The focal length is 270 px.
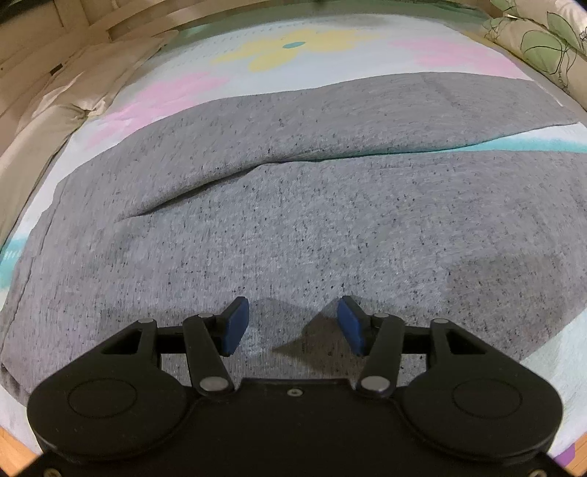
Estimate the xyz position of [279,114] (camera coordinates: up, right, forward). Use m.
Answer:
(0.131, -0.023, 0.263)

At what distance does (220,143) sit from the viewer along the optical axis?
23.9 cm

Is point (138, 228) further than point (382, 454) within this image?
Yes

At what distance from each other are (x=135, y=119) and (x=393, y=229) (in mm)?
448

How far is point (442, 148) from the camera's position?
0.719 ft

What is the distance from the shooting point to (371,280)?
155 millimetres

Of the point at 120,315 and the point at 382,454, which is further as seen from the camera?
the point at 120,315

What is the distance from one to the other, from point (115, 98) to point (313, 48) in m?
0.477

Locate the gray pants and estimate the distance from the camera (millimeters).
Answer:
(311, 206), 189 millimeters

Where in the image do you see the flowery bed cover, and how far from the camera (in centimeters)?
(294, 48), 46.1 centimeters

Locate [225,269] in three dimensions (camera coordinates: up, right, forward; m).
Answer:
(-0.017, -0.048, 0.169)

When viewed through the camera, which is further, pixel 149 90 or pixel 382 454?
pixel 149 90

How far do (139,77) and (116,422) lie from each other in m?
0.801

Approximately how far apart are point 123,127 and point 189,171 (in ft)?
0.947

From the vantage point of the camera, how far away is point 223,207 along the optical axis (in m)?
0.198

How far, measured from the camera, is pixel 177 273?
0.170 metres

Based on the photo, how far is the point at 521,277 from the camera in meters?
0.139

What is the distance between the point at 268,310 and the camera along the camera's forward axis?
15.2cm

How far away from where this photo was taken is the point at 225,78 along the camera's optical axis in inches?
15.90
